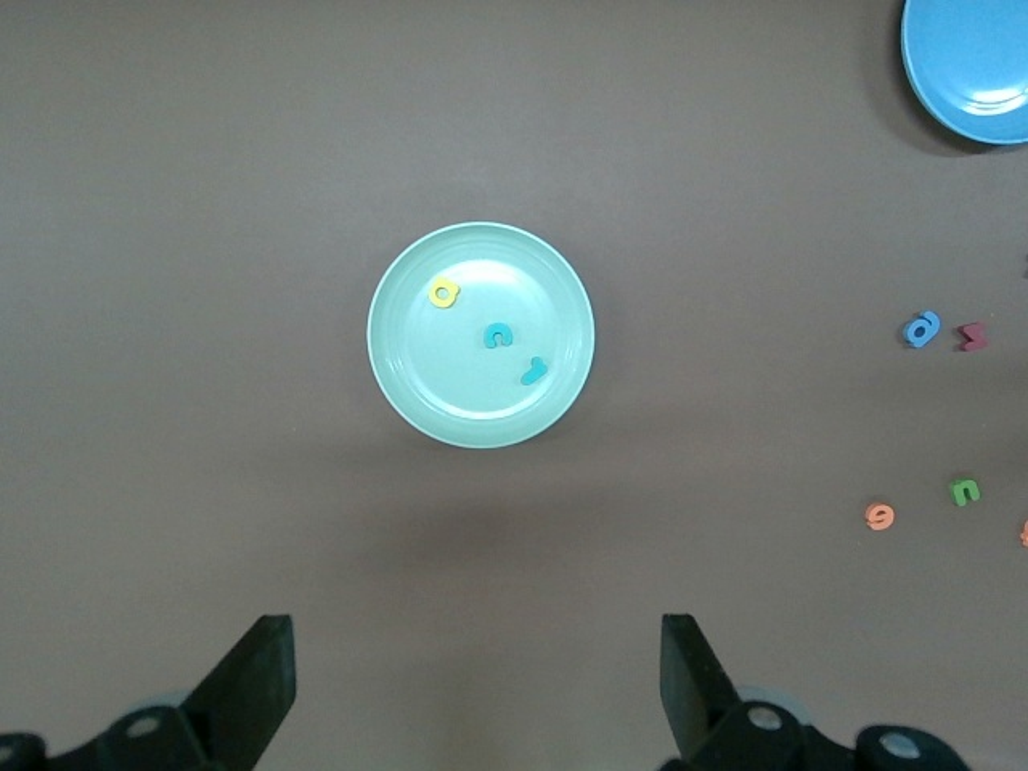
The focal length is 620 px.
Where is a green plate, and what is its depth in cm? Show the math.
Location: (469, 386)
Opposite edges: (368, 334), (593, 334)
Apparent size = 593 − 368 = 225 px
Real size ≈ 19.5 cm
Distance from the camera = focal length × real size / apparent size = 620 × 19.5 / 225 = 53.7 cm
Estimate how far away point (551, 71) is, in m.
0.534
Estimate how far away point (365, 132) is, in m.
0.535
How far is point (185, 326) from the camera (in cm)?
55.2
